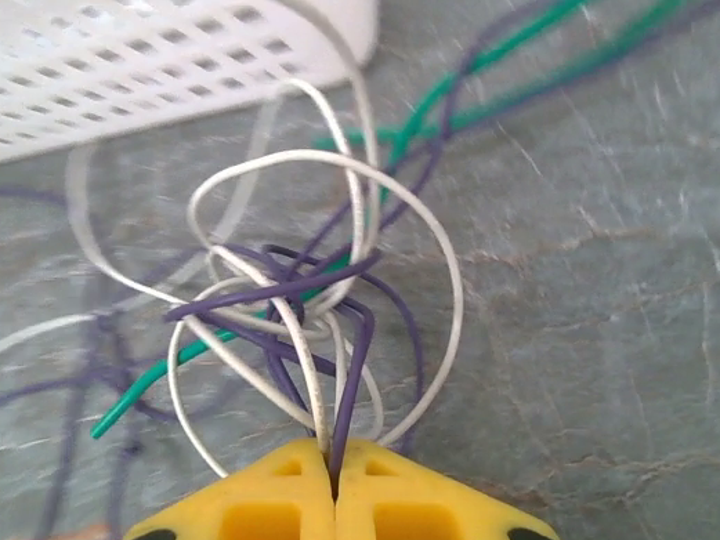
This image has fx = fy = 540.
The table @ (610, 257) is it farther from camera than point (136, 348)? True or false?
false
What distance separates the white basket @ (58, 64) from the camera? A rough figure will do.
Its depth is about 14 cm.
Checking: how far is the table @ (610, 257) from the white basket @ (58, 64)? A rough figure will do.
The distance is about 15 cm.
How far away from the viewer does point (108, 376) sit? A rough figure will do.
16 cm or so.
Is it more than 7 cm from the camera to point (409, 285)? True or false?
true
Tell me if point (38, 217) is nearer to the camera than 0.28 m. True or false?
true
